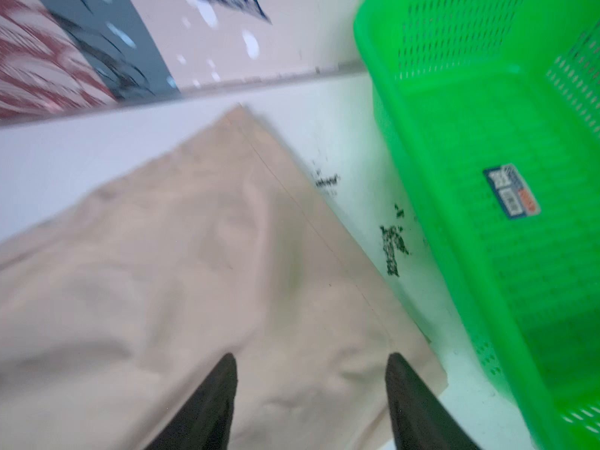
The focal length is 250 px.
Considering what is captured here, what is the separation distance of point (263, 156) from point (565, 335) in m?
0.313

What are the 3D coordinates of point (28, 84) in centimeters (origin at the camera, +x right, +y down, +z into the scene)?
(-34.3, -16.6, 33.5)

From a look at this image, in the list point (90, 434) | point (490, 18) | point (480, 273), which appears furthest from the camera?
point (490, 18)

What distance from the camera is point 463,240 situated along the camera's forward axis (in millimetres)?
134

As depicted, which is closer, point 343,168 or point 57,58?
point 343,168

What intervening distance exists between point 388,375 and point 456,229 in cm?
8.7

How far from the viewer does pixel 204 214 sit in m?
0.265

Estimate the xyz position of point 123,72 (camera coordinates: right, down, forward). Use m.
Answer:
(-0.227, -0.185, 0.336)

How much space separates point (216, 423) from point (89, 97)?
17.33 inches

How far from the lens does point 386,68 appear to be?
0.184 meters

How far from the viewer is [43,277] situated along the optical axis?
255 millimetres

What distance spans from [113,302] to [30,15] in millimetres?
299

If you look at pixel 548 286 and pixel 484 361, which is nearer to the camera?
pixel 484 361

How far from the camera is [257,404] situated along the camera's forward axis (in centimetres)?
20.2

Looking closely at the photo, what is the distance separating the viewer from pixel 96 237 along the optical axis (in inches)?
10.46

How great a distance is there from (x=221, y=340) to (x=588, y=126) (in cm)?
41.0

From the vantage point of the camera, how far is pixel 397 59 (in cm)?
26.8

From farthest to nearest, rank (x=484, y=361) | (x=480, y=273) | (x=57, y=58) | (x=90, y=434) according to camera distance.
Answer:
(x=57, y=58), (x=90, y=434), (x=484, y=361), (x=480, y=273)

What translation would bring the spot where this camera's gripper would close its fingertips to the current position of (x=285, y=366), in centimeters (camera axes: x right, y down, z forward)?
(-1.5, 6.0, 11.4)

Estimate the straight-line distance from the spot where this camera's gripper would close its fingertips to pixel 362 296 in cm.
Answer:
13.9

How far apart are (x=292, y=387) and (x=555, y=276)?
0.796 feet

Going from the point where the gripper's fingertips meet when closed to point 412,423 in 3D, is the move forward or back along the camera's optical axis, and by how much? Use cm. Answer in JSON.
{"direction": "back", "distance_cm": 2.3}

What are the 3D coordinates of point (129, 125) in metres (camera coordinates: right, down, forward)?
(-0.207, -0.114, 0.318)

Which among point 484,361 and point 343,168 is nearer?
point 484,361

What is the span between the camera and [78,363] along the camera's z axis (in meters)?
0.224

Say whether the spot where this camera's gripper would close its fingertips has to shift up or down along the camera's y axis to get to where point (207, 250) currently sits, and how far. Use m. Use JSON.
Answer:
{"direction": "up", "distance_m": 0.026}

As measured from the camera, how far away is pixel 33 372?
22.5 cm
